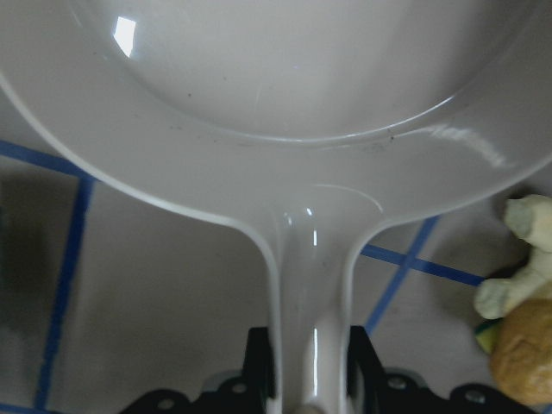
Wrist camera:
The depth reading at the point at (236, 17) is 16 centimetres.
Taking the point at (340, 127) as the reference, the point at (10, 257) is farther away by 11 centimetres.
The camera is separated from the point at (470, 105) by 15 centimetres.
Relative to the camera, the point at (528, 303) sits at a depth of 30 centimetres.
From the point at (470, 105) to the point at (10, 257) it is 30 centimetres.
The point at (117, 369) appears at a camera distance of 33 centimetres.
